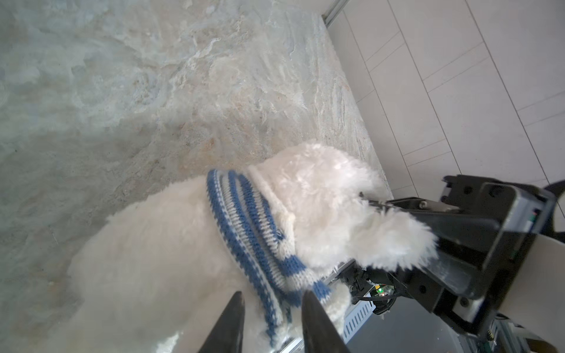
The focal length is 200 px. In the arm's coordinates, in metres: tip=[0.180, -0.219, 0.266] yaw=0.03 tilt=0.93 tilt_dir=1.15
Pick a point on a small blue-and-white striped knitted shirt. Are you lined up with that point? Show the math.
Small blue-and-white striped knitted shirt: pixel (277, 274)
Spot straight below the gripper: (254, 297)
Offset right in the picture ≈ 0.012 m
Offset up in the picture ≈ 0.011 m
Picture right, in the arm's axes = (cos(yaw), sin(yaw)) = (cos(0.03), sin(0.03)) = (1.000, 0.030)
Picture up, in the arm's axes = (-sin(yaw), cos(yaw)) = (-0.030, 1.000)
Move = offset right × picture right + offset up × picture up = 0.012 × (1.000, 0.030) + 0.011 × (-0.030, 1.000) = (0.012, 0.011) m
New position = tip + move = (0.180, -0.219) + (0.012, 0.011) = (0.192, -0.208) m
Distance to move = √(0.012² + 0.011²) = 0.016 m
Lined up (within 0.02 m)? 0.016 < 0.02, so yes
